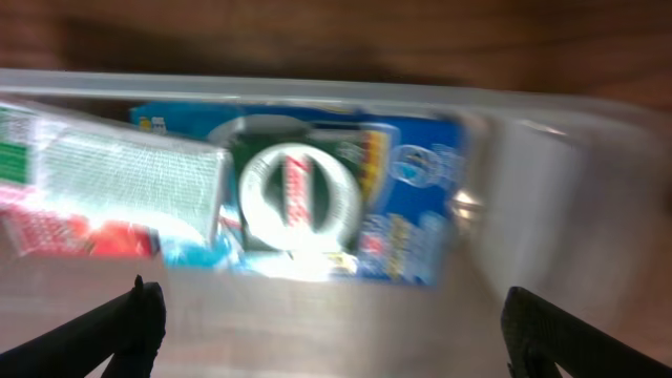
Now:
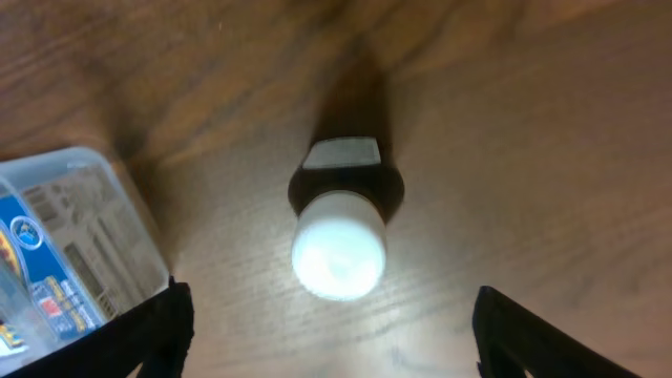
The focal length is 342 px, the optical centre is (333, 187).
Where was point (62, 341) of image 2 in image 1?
[353, 276]
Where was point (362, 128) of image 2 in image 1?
out of view
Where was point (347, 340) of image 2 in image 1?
hidden
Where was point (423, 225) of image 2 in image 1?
out of view
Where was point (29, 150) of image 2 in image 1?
[414, 67]
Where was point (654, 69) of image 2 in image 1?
out of view
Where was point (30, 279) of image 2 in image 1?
[375, 209]
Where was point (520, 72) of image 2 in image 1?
out of view
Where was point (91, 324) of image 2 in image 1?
[402, 271]
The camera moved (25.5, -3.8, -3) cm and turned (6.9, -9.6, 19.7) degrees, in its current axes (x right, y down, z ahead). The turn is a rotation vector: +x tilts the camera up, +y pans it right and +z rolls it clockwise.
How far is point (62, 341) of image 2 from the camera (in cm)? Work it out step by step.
Same point in image 1: (353, 276)
Lens distortion: small
Without the rotation = (353, 276) rotated by (-6.9, 9.6, -19.7) degrees = (451, 301)
Parallax in x = 451 - 62 = 389 px
Pixels from centre = 451 - 333 = 118 px
Depth = (focal length * move right - pixels from centre * move ahead) / parallax = (342 * 25.5 - 118 * (-3)) / 389 = (8721 - (-354)) / 389 = 9075 / 389 = 23.3 cm
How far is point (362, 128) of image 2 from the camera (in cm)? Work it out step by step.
Same point in image 1: out of view, so can't triangulate
Depth ~ 19.9 cm
